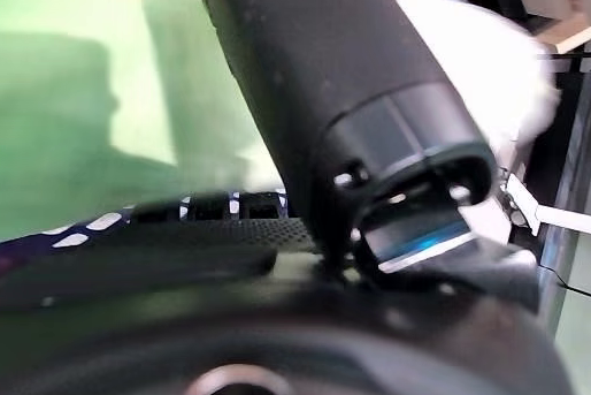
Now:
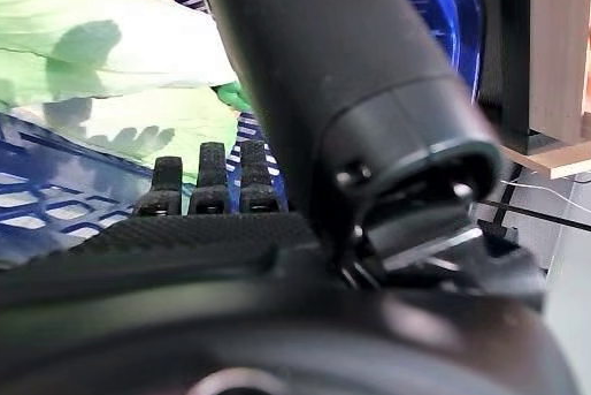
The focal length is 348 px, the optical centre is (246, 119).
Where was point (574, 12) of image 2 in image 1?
out of view
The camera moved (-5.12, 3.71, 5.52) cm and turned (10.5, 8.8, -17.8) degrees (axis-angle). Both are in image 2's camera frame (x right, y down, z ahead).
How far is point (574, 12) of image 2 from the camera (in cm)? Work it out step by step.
Same point in image 1: out of view, so can't triangulate
Depth ≈ 28.0 cm
